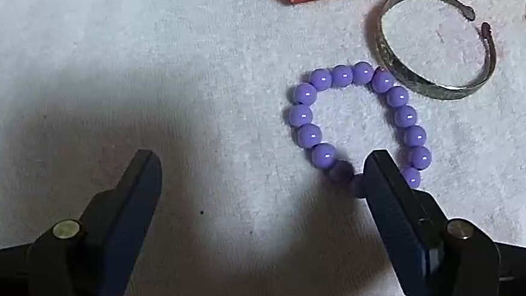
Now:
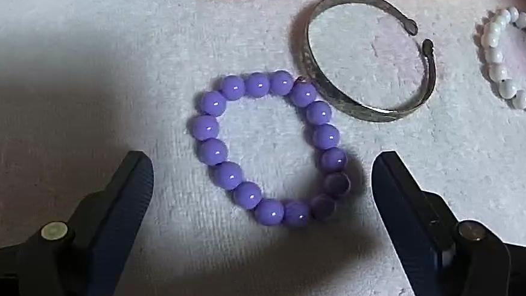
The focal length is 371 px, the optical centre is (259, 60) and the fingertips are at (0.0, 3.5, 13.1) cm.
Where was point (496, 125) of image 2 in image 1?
out of view
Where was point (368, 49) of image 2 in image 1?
[434, 37]
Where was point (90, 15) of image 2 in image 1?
[180, 30]
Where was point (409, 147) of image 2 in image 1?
[480, 119]
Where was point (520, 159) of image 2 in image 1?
out of view
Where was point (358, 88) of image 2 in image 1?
[429, 71]
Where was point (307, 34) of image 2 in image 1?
[381, 28]
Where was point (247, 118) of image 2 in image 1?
[337, 106]
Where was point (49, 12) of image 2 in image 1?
[140, 31]
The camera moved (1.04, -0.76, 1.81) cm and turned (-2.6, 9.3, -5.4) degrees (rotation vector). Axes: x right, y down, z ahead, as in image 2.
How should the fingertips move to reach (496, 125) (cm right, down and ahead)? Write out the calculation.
In image 1: out of view, so can't triangulate
Depth by eye ≈ 14.7 cm
Right of the camera ≈ 11.1 cm
Down from the camera ≈ 3.0 cm
From the fingertips = (right, down, depth) - fingertips = (11.1, 3.0, 14.7) - (0.0, 3.5, 13.1) = (11.1, -0.5, 1.6) cm
If I closed now, would that point be between the fingertips? no
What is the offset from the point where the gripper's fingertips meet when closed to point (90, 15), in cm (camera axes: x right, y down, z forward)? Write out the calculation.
In image 1: (180, 30)
Lens distortion: too large to triangulate
Depth by eye ≈ 15.4 cm
Right of the camera ≈ -7.7 cm
Down from the camera ≈ -2.0 cm
From the fingertips = (right, down, depth) - fingertips = (-7.7, -2.0, 15.4) - (0.0, 3.5, 13.1) = (-7.7, -5.5, 2.3) cm
If I closed now, would that point be between the fingertips? no
